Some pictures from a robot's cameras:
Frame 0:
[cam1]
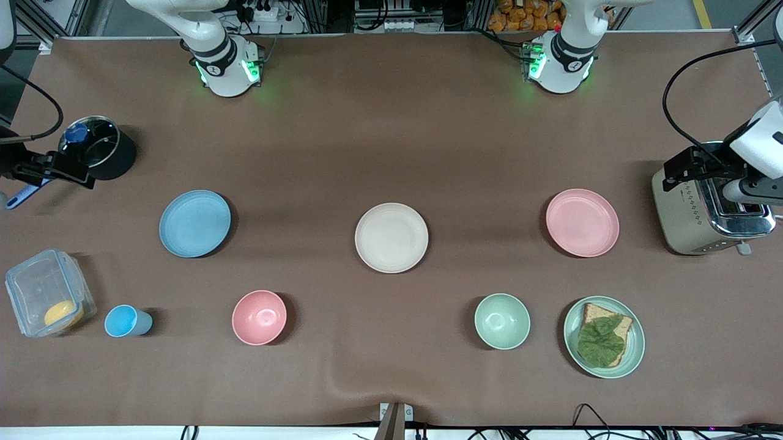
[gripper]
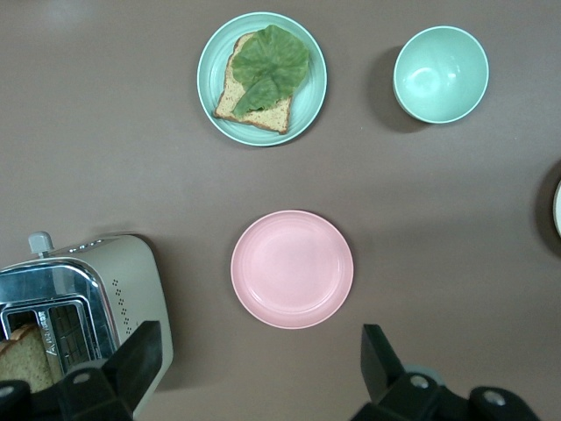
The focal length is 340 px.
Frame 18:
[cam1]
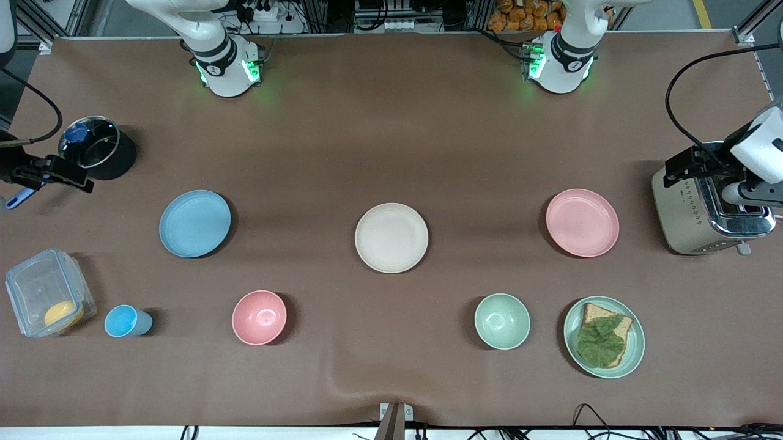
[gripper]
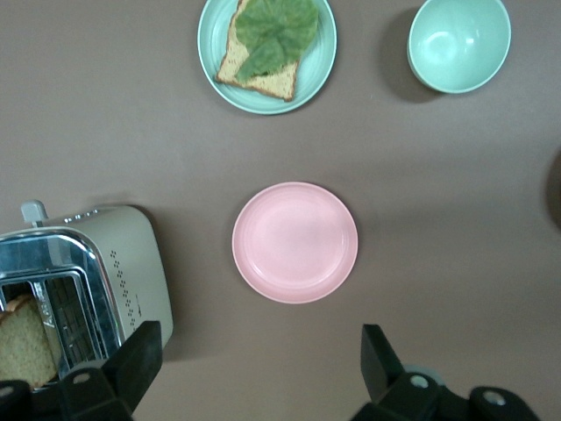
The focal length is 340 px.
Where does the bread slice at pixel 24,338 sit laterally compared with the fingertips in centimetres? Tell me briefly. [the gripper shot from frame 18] Approximately 29.1 centimetres left.
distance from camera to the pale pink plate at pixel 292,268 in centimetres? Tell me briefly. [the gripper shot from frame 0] Looks like 56.8 centimetres.
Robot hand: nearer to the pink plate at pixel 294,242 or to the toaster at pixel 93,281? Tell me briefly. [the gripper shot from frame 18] The nearer one: the toaster.
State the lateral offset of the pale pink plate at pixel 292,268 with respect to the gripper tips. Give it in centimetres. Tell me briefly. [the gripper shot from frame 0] My estimate is 2.5 centimetres right.
